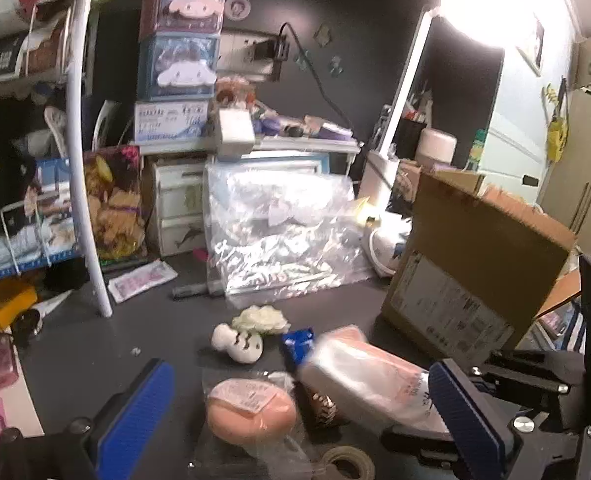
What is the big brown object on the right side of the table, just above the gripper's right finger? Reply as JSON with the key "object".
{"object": "cardboard box"}
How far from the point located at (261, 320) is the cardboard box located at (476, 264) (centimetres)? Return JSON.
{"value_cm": 19.9}
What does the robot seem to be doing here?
Picking up items from a cluttered table
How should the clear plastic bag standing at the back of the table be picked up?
Pinch it gently by an edge
